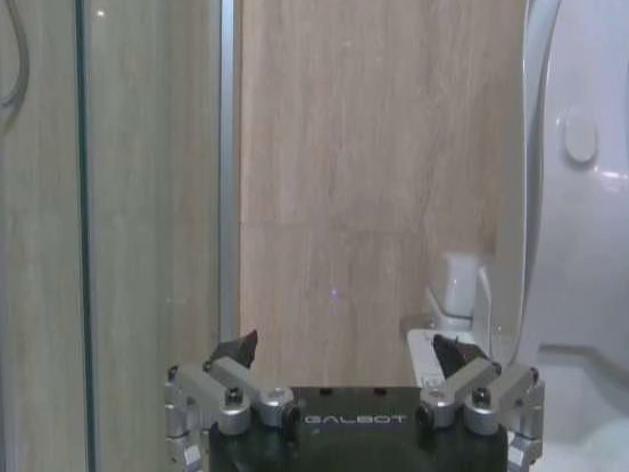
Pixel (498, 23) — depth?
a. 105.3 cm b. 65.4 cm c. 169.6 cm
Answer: b. 65.4 cm
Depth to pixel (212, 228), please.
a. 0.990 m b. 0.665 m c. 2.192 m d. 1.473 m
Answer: b. 0.665 m
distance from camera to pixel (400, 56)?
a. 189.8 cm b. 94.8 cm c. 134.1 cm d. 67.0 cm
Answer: d. 67.0 cm
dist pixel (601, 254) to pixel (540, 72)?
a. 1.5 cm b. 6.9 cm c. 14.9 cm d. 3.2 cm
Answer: c. 14.9 cm
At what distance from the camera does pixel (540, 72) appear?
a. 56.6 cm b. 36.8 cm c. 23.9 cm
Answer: b. 36.8 cm
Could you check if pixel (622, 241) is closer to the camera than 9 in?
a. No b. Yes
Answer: a. No
